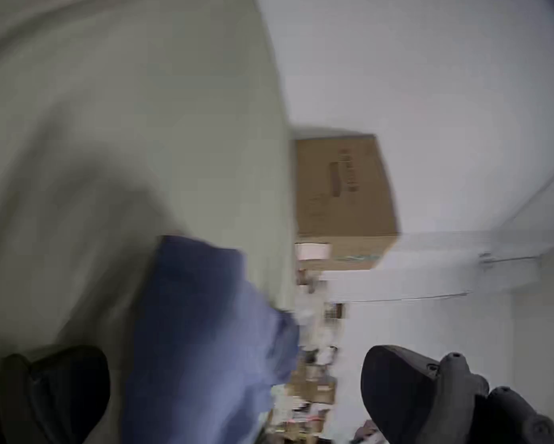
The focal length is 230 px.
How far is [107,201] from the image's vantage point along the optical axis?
0.068 m

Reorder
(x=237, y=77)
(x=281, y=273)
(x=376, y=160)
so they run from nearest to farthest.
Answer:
1. (x=237, y=77)
2. (x=281, y=273)
3. (x=376, y=160)

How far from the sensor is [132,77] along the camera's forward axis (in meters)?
0.076

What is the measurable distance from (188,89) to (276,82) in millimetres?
557

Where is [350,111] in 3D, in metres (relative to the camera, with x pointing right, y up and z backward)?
(0.388, 0.562, -1.050)

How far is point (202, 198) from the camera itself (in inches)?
5.82

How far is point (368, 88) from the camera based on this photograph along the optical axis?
913 millimetres

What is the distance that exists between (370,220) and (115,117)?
3.373 feet

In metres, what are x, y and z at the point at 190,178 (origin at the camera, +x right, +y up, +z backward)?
(-0.053, 0.027, -0.131)

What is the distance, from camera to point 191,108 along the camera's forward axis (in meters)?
0.130

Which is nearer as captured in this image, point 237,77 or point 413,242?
point 237,77

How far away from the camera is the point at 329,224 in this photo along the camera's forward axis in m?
0.992

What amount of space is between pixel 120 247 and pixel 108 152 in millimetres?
39

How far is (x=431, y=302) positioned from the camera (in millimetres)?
3107

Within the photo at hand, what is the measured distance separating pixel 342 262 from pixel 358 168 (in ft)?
1.687

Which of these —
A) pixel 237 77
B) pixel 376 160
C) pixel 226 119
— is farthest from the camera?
pixel 376 160

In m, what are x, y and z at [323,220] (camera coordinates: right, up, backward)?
(0.210, 0.007, -1.004)

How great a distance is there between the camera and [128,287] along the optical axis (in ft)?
0.259

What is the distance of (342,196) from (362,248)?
26.3cm

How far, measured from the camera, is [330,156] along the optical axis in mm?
1165

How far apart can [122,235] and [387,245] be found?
1.110 meters

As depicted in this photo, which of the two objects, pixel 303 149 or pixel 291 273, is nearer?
pixel 291 273

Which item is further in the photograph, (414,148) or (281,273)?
(414,148)
